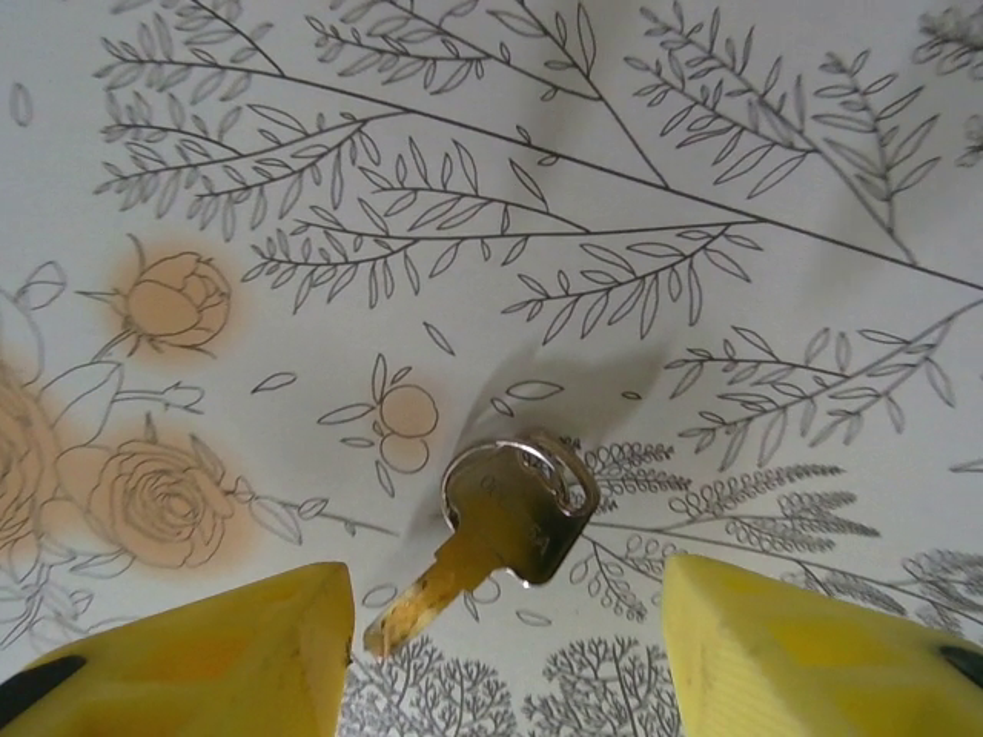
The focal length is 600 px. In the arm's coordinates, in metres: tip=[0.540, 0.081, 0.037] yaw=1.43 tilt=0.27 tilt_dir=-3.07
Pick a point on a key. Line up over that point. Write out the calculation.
Key: at (507, 521)
Spot straight below the gripper: (510, 566)
Error right in the image ≈ 0.000 m
Error up in the image ≈ 0.007 m
Image right, in the arm's axes = (cos(yaw), sin(yaw)) = (cos(1.43), sin(1.43)) = (0.140, 0.990)
Image up, in the arm's axes = (-sin(yaw), cos(yaw)) = (-0.990, 0.140)
Move = error right × image right + error up × image up = 0.000 × (0.140, 0.990) + 0.007 × (-0.990, 0.140) = (-0.007, 0.001) m
Goal = tip + move = (0.540, 0.081) + (-0.007, 0.001) = (0.533, 0.082) m
Distance to move = √((-0.007)² + 0.001²) = 0.007 m
Lined up before moving (within 0.02 m)? 0.007 < 0.02, so yes
